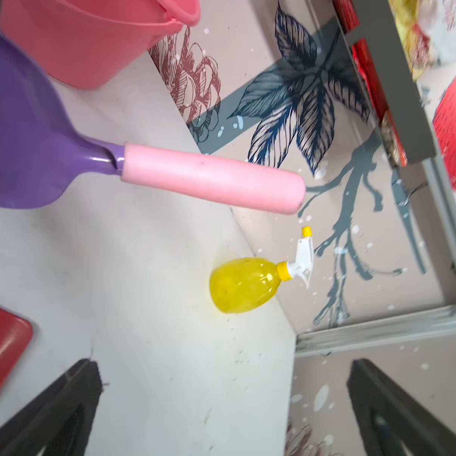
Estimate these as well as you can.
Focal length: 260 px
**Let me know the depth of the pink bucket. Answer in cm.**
28.5 centimeters

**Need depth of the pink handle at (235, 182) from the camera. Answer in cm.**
12.7 centimeters

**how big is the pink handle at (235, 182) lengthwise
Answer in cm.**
9.3 centimeters

